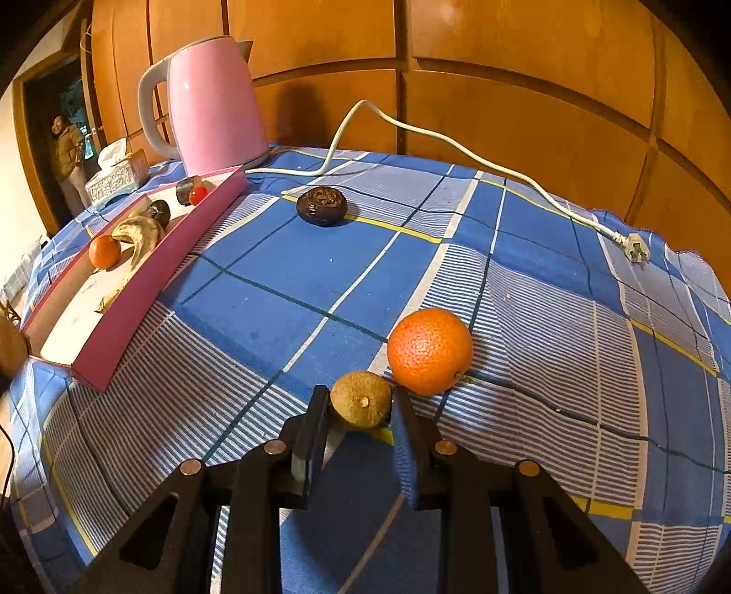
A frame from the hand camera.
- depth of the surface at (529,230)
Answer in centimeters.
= 23
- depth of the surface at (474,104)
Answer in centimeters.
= 28
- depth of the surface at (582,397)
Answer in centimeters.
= 12
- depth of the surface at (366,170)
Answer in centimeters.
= 32
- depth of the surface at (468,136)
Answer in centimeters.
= 32
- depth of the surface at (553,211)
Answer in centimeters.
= 26
